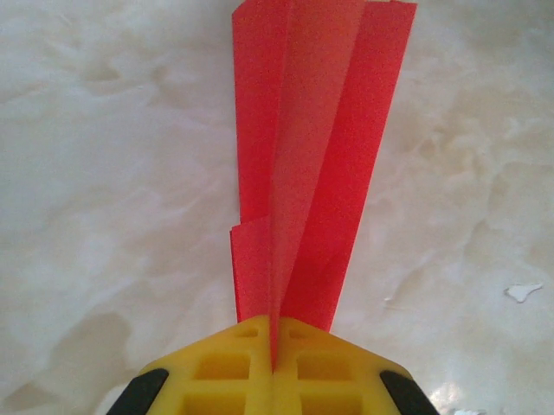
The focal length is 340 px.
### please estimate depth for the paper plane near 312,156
5.2 inches

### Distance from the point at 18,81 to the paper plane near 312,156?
4.6 inches

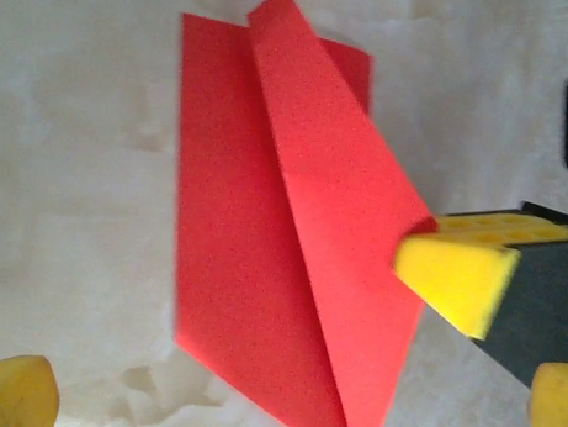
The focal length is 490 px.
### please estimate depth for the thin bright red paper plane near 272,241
6.9 inches

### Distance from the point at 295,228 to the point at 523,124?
10.3 inches

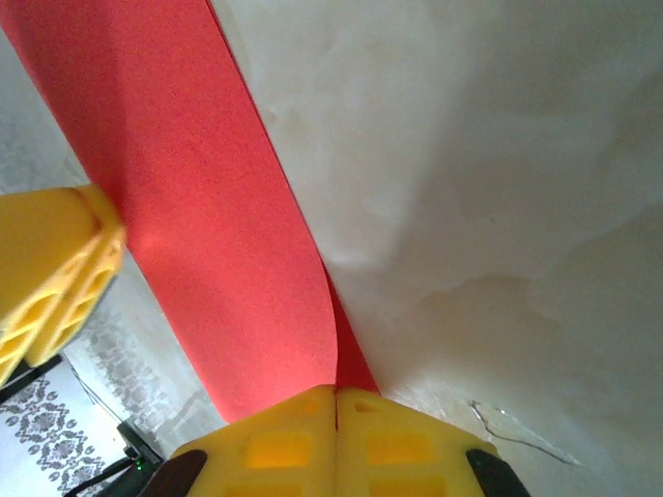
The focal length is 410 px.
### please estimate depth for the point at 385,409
3.0 inches

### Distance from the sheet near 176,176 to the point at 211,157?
0.7 inches

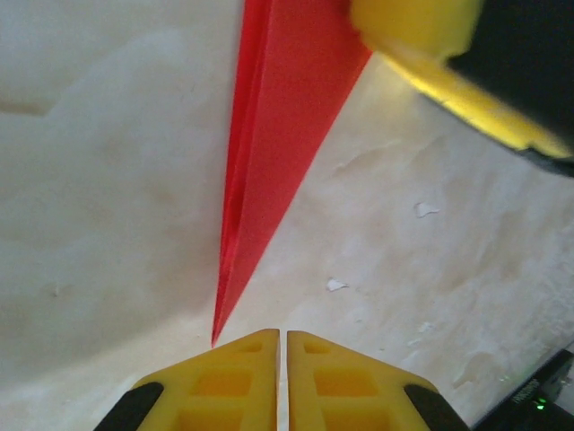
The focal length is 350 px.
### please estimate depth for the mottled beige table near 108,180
3.1 inches

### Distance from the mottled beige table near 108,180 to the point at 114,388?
2.3 inches

